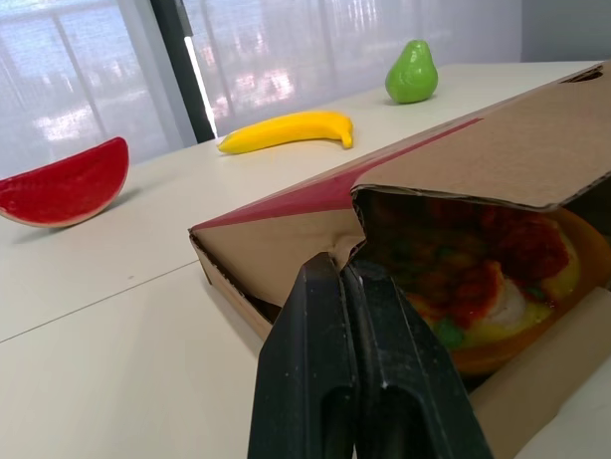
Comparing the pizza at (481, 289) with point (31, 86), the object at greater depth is point (31, 86).
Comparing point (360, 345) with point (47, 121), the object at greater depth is point (47, 121).
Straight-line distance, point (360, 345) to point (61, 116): 82.6cm.
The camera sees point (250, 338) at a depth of 20.2cm.
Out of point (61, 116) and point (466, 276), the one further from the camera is point (61, 116).
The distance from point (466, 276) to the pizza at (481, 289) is 1.1cm.
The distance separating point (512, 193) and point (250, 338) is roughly 16.2cm.
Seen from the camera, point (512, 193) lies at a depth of 6.7cm.
